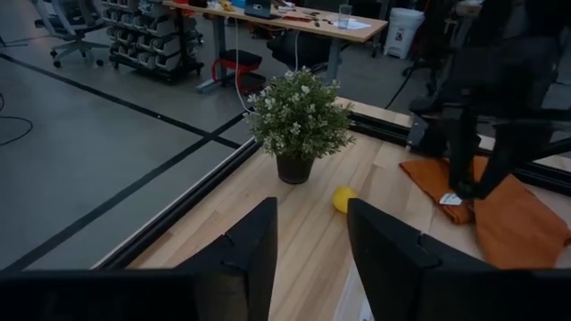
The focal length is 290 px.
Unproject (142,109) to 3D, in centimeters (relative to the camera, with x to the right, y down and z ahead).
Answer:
(-133.4, -49.6, 263.7)

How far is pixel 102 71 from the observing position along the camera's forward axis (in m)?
3.283

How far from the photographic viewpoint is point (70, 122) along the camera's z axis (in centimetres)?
238.1

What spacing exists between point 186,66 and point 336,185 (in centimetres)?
312.4

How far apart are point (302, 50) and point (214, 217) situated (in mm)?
2420

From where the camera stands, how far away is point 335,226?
512mm

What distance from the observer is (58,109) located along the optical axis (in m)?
2.542

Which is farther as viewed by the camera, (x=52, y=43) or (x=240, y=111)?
(x=52, y=43)

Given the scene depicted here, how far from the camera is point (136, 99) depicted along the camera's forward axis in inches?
109.31

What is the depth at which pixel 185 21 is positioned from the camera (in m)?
3.053

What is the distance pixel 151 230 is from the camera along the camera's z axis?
0.462 meters

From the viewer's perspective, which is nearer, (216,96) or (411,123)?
(411,123)

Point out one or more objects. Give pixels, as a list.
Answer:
- yellow lemon [343,198]

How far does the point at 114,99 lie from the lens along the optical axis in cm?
276.4

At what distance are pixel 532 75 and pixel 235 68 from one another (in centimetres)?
297.4

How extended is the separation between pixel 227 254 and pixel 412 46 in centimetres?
517.2

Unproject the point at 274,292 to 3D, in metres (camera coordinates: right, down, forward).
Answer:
(-0.019, 0.182, 0.407)

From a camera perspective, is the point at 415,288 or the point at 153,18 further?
the point at 153,18
